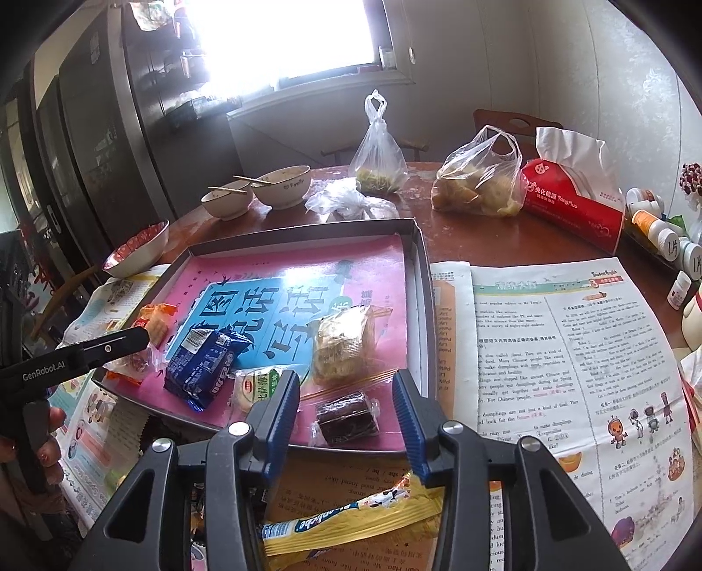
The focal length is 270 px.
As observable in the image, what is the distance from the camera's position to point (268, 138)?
1113 mm

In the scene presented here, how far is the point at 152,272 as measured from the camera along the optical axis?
1.239ft

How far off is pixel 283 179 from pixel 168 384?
1.462ft

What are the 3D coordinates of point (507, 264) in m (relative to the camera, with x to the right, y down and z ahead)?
(0.171, -0.047, 0.252)

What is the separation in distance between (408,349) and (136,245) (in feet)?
1.976

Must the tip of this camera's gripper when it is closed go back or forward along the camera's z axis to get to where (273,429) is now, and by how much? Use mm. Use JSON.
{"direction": "back", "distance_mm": 50}

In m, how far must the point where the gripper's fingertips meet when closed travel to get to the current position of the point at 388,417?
0.034

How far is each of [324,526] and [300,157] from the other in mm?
1388

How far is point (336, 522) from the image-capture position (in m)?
0.091

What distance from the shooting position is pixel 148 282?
362 millimetres

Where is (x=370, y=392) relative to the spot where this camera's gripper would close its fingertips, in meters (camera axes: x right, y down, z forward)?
(0.012, 0.013, 0.023)

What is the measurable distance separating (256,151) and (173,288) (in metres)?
1.185

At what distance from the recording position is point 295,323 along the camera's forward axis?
0.730 ft

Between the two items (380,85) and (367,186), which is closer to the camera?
(367,186)

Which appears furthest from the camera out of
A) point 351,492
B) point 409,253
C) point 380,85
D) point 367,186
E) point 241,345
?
point 380,85

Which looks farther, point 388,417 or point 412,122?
point 412,122

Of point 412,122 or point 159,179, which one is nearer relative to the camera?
point 159,179

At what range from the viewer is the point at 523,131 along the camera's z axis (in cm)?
73.5

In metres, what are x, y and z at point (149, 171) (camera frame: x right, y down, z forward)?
(-0.693, -0.474, 0.659)

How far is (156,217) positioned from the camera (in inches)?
29.31

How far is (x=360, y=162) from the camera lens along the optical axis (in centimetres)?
43.3

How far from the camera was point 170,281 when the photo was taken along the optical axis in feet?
0.955

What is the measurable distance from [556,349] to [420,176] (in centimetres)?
45.0

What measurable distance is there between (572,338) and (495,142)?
298mm

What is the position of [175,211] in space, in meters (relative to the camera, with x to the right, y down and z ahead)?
(-0.653, -0.361, 0.820)

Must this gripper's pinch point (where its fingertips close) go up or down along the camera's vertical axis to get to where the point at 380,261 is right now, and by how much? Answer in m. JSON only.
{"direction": "up", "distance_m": 0.081}

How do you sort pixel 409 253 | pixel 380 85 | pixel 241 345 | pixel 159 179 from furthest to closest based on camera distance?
pixel 380 85 > pixel 159 179 > pixel 409 253 > pixel 241 345
